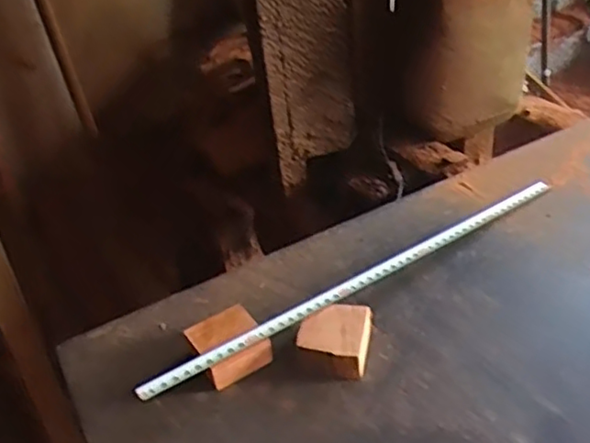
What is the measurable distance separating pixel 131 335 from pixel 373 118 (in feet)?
1.684

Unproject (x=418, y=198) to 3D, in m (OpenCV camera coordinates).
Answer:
(0.143, -0.026, 0.740)

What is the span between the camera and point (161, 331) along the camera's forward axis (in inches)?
24.06

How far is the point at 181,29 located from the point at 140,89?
15.5cm

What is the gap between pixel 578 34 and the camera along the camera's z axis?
194.7 cm

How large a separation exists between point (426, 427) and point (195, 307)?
0.252 metres

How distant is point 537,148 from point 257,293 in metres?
0.404

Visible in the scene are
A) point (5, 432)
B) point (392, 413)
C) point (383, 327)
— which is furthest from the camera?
point (5, 432)

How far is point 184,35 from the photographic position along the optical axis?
55.62 inches

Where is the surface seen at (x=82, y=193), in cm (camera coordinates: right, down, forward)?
(-48.1, -6.2, 148.3)

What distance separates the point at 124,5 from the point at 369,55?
0.606 meters

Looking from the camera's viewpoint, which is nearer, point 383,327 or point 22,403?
point 383,327

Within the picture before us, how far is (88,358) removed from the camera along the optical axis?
1.894 ft

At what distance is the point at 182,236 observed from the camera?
1.623m

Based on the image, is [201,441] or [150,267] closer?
[201,441]

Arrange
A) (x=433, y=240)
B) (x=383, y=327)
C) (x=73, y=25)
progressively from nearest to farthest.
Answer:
(x=383, y=327) < (x=433, y=240) < (x=73, y=25)

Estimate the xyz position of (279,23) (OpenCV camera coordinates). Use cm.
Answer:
(-1.9, -24.8, 81.8)

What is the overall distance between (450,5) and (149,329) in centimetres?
54.1

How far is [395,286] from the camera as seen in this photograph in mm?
614

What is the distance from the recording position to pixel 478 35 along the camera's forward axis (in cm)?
84.3

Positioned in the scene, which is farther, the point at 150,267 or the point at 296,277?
the point at 150,267

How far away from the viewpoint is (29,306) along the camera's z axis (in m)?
1.307

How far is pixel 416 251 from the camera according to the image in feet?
2.067
